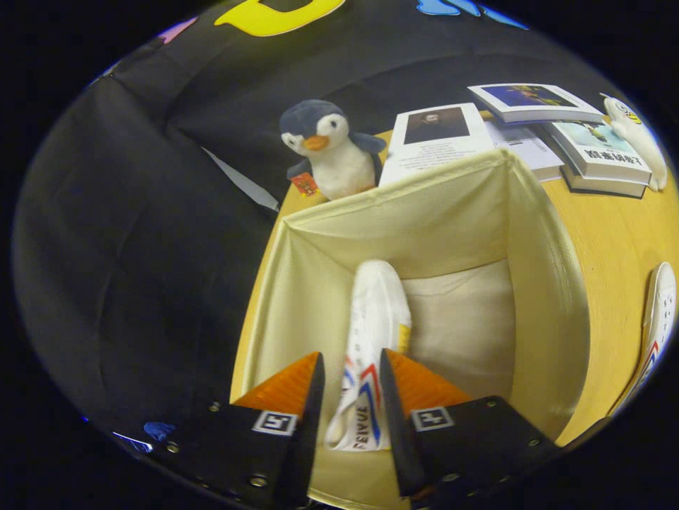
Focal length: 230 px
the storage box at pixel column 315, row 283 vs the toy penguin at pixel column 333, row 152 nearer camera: the storage box
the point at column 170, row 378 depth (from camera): 20.5 inches
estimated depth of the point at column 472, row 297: 8.1 inches
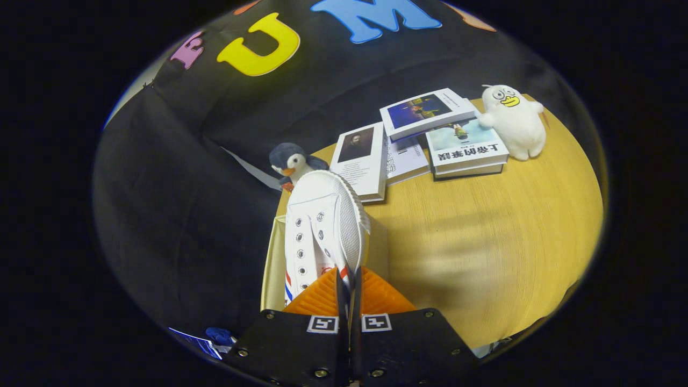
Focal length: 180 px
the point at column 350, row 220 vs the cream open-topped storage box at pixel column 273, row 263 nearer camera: the point at column 350, row 220
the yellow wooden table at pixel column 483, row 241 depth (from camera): 10.1 inches
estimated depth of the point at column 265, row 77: 18.6 inches
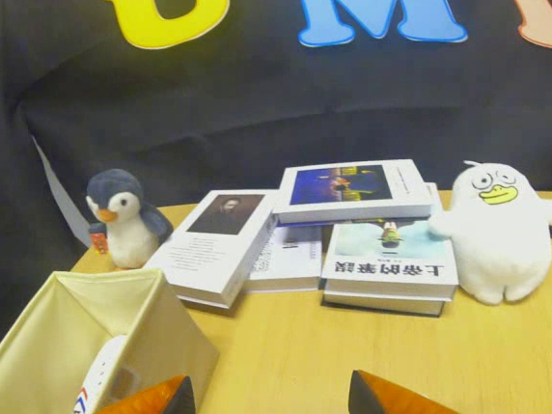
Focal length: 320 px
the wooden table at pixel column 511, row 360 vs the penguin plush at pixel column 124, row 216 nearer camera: the wooden table
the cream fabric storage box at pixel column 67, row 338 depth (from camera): 12.4 inches
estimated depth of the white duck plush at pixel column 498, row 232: 12.6 inches
